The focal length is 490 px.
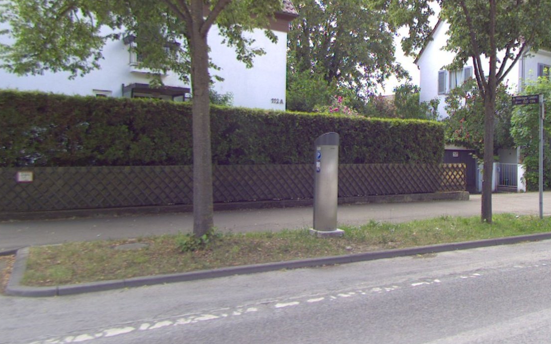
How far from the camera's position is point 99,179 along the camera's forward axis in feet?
34.3

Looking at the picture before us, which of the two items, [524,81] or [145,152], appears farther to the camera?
[524,81]

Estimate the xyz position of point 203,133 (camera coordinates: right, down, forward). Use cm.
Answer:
(-103, -55, 733)

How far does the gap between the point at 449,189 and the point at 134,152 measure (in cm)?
899

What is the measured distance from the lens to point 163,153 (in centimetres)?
1150

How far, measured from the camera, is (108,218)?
9.82m

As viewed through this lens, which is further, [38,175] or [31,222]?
[38,175]

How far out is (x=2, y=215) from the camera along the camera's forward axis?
981 centimetres

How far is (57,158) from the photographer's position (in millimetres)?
10800

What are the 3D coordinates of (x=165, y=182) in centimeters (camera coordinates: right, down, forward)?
(-234, 22, 1101)

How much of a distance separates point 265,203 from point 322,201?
3096 millimetres

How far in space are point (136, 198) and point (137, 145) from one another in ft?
3.50

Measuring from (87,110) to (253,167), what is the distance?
12.2 ft

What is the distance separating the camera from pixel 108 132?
10.4 meters

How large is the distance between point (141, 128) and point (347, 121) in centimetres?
509

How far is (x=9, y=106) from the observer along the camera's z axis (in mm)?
9629

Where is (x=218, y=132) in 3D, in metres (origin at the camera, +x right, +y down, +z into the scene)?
(-1.33, -0.92, 11.98)

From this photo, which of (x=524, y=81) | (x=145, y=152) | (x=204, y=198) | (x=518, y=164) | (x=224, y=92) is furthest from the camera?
(x=524, y=81)

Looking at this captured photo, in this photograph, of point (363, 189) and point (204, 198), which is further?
point (363, 189)

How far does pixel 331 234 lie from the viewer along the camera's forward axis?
29.0ft

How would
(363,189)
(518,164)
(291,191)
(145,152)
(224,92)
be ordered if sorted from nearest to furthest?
(145,152)
(291,191)
(363,189)
(224,92)
(518,164)

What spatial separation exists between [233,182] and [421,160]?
18.7ft

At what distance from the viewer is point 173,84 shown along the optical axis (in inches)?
591
